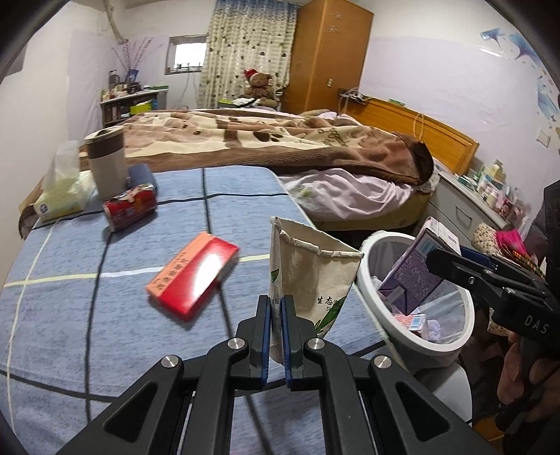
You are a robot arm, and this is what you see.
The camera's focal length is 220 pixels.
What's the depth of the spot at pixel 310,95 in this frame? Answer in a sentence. The z-distance from the camera to the spot at pixel 310,95 is 168.5 centimetres.
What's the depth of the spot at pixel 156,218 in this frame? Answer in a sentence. The z-distance from the camera to the spot at pixel 156,218 is 30.5 centimetres.
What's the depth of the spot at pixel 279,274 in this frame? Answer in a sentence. The z-distance from the camera to the spot at pixel 279,274 is 11.1 centimetres.
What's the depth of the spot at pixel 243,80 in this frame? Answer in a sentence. The z-distance from the camera to the spot at pixel 243,80 is 200.2 centimetres.
